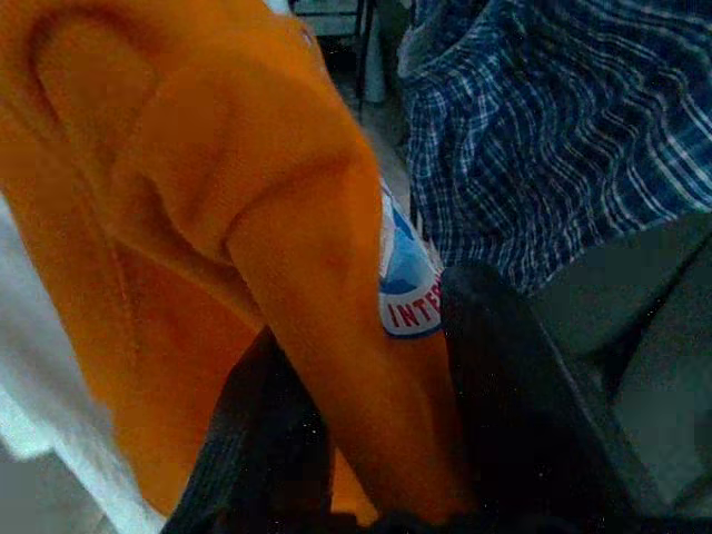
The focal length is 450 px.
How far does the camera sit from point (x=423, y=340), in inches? 3.0 in
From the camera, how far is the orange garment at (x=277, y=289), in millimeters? 65 mm
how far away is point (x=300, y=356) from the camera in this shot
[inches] 2.6 in
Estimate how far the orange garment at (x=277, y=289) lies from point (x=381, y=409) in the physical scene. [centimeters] 2.3 cm
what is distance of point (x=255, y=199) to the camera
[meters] 0.065 m
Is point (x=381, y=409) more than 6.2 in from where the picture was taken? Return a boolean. false
